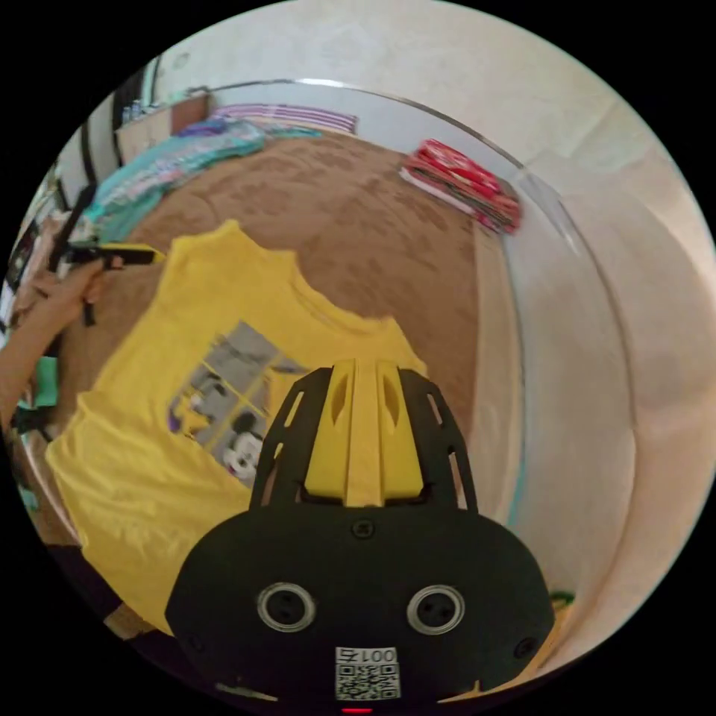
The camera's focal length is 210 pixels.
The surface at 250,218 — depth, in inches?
22.7 inches
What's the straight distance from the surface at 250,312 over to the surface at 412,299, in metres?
0.459 metres
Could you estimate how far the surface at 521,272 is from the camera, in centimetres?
74.1 centimetres
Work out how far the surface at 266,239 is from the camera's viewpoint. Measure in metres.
0.559 metres
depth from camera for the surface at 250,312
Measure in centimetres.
46.6 centimetres
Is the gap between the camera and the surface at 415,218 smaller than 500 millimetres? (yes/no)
no
